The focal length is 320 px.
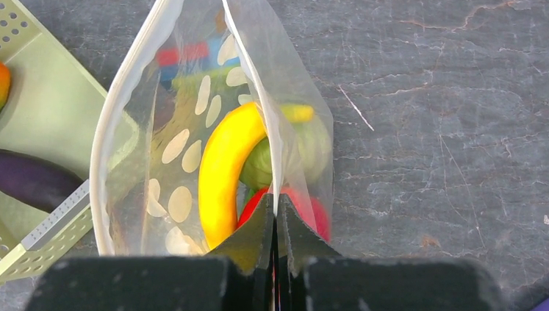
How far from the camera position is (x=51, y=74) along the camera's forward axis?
0.42 metres

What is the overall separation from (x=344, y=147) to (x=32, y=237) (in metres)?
0.31

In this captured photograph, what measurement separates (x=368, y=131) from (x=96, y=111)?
33.4 cm

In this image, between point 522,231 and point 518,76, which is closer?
point 522,231

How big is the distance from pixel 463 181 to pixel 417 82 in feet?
0.41

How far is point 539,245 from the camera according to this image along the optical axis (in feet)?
1.04

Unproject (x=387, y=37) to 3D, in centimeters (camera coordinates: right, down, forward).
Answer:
(14.0, -14.5, 39.3)

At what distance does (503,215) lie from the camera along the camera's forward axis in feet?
1.07

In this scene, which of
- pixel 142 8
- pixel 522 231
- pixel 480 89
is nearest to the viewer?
pixel 522 231

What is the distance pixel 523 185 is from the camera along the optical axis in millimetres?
334

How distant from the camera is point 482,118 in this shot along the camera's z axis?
35.7 centimetres

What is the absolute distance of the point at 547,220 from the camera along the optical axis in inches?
12.70

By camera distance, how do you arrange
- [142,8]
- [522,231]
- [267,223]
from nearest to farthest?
[267,223]
[522,231]
[142,8]

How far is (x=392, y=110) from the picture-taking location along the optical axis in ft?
1.21

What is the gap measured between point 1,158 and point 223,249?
1.296ft

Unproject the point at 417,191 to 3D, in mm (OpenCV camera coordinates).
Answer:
(156, 39, 342)

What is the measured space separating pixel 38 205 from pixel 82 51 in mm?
212

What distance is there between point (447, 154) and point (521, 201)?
3.47 inches

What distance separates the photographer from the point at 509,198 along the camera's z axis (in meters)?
0.33

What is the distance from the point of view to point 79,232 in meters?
0.34

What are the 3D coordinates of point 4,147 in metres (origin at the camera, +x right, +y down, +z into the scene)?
(-0.337, -0.010, 0.397)

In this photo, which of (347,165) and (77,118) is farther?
(77,118)

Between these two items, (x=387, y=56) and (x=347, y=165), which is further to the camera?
(x=387, y=56)
